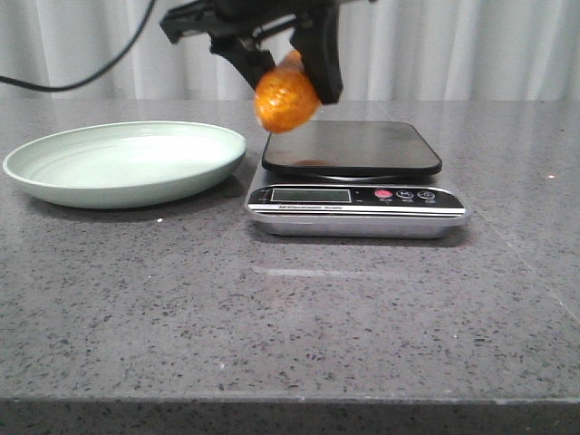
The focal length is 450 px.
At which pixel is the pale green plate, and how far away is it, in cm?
(91, 164), 44.2 cm
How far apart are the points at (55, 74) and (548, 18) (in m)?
0.815
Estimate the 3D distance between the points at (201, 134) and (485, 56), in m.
0.593
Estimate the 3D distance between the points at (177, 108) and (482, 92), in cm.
55.8
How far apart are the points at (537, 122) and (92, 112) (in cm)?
78.0
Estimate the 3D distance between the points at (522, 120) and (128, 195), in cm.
71.8
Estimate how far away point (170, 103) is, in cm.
78.1
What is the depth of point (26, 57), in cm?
80.3
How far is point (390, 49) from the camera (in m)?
0.732
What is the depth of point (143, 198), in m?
0.311
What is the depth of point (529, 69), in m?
0.761
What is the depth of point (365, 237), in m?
0.287
